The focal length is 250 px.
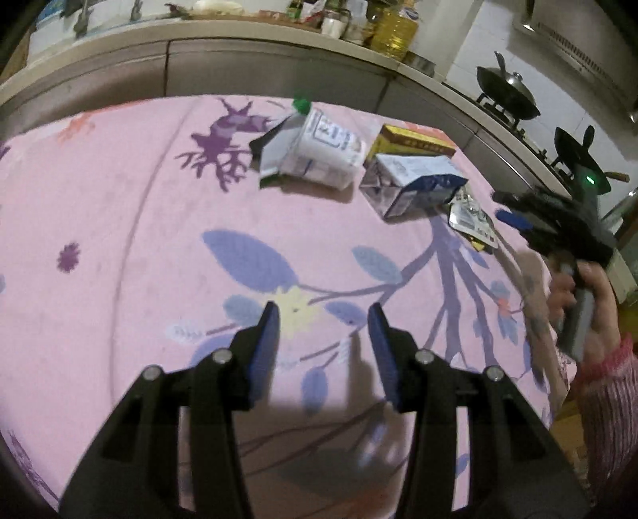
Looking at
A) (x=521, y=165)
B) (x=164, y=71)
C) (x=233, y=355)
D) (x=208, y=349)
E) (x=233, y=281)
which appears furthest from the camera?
(x=521, y=165)

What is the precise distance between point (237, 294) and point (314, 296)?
50 millimetres

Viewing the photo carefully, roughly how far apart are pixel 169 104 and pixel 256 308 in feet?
1.11

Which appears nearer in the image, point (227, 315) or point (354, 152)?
point (227, 315)

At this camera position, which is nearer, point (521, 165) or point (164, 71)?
point (164, 71)

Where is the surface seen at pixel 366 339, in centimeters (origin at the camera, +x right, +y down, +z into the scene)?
(2.8, 5.7, 15.1)

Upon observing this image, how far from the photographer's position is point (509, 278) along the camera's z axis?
24.8 cm

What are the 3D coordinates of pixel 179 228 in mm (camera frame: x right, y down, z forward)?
(-104, -16, 156)

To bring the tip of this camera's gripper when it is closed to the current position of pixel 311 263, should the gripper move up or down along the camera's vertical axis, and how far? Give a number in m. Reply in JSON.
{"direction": "up", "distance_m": 0.027}

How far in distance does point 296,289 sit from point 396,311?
2.92 inches

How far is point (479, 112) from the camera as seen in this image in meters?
0.56

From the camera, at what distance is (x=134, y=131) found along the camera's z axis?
8.25 inches

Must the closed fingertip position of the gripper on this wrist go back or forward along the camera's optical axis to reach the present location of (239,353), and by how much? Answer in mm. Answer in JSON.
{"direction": "back", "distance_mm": 50}

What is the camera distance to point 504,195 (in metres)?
0.24

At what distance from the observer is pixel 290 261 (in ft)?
0.56

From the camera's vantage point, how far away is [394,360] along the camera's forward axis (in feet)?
0.26

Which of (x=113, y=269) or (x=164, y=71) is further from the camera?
(x=164, y=71)

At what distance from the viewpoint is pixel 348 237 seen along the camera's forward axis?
20.0 centimetres

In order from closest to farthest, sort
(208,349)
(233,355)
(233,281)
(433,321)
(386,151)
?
(233,355) < (208,349) < (233,281) < (433,321) < (386,151)

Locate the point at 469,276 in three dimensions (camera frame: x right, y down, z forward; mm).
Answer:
(151, 26, 220)

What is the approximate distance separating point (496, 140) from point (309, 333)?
0.78 metres

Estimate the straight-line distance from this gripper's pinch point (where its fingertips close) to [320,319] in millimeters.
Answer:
22

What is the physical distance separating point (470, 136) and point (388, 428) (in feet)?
2.67

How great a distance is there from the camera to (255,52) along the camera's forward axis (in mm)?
442

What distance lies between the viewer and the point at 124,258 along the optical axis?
0.13 m

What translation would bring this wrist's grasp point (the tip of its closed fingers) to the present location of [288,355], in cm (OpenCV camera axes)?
(-2.0, 2.5, 0.1)

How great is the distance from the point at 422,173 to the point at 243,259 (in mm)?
174
